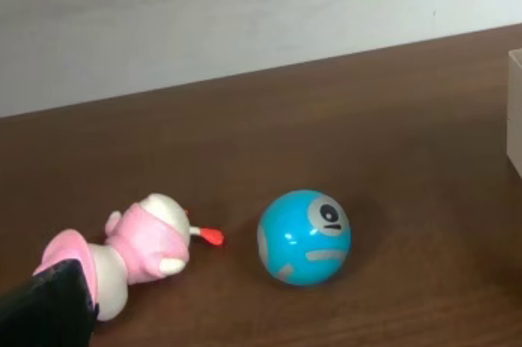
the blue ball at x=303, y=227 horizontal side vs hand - Left
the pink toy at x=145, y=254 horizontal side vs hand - Left
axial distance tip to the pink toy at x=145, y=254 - 6.9 in
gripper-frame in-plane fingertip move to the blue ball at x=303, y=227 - 0.6 in to the left / 4.6 in down
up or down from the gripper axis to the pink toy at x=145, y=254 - Down
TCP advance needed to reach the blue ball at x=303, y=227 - 6.2 in
